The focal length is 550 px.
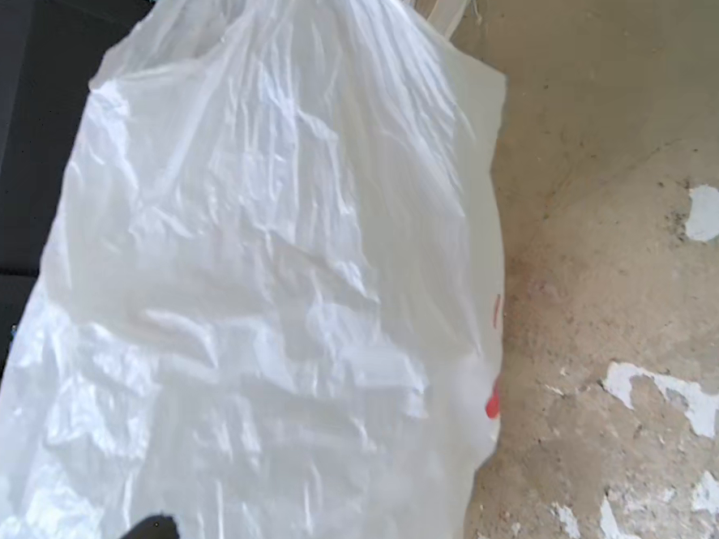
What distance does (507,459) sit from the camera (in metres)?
0.260

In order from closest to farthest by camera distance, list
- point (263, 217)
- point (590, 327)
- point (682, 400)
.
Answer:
1. point (263, 217)
2. point (682, 400)
3. point (590, 327)

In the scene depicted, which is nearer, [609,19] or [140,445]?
[140,445]

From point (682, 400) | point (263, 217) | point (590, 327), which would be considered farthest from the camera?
point (590, 327)

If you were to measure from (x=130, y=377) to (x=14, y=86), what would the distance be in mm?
295

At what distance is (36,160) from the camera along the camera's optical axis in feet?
1.262

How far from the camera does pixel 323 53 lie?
141 mm

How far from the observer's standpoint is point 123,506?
0.503 feet

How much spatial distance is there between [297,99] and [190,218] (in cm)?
4.0

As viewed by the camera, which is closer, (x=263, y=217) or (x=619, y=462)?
(x=263, y=217)

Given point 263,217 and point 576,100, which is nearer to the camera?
point 263,217

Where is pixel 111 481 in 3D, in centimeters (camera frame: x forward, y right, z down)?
(15.4, -6.1, 5.0)

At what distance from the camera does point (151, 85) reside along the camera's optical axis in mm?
147

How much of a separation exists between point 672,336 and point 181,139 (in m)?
0.187

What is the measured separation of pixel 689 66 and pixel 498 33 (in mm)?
108

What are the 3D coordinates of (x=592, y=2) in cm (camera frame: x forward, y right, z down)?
(23.9, 11.1, -11.9)

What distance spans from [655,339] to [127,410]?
187 mm

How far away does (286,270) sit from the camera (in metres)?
0.145

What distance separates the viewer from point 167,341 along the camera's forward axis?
0.490 ft

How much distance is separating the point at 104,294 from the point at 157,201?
26mm

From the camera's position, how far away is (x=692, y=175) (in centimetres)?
19.9

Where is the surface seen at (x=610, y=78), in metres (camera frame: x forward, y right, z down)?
(0.229, 0.115, -0.081)

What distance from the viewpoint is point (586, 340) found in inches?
9.11
